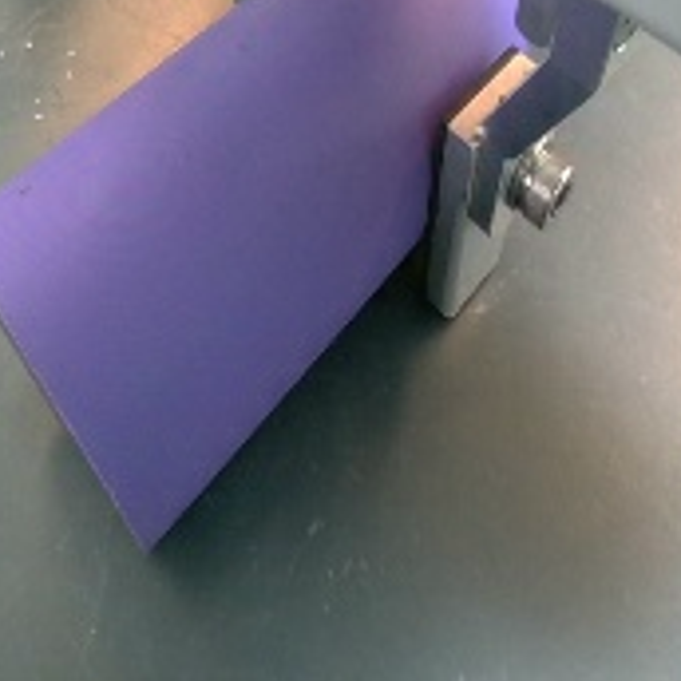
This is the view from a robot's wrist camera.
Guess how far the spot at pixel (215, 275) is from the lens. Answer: 10.8 centimetres
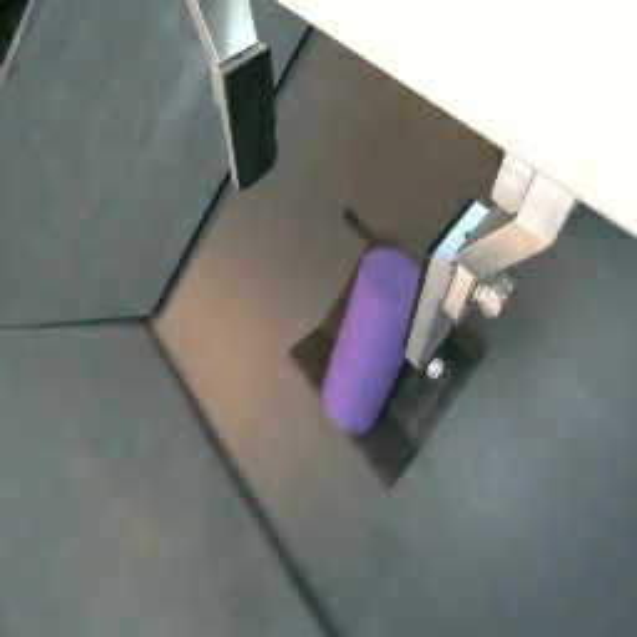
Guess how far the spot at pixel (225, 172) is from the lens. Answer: 42.0 centimetres
